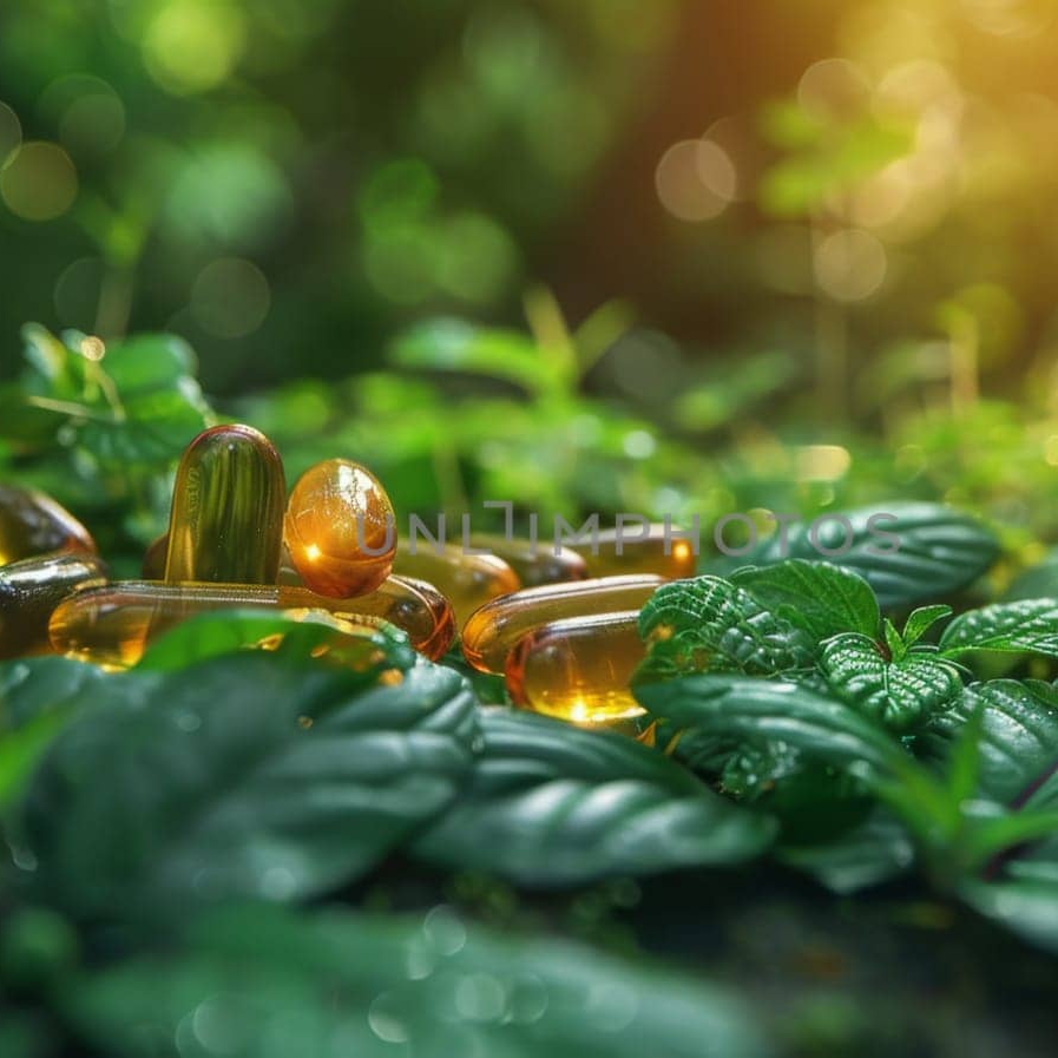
**Question:** Give me a length estimate for the translucent capsule @ (170, 604).
**Answer:** Roughly 1.0 inches.

**Question:** From the camera, how far is the translucent capsule @ (170, 604)?
**Answer:** Roughly 3.7 inches.

**Question:** Can you measure the green leaf @ (243, 783) to the translucent capsule @ (170, 604)?
**Answer:** Roughly 1.0 inches.

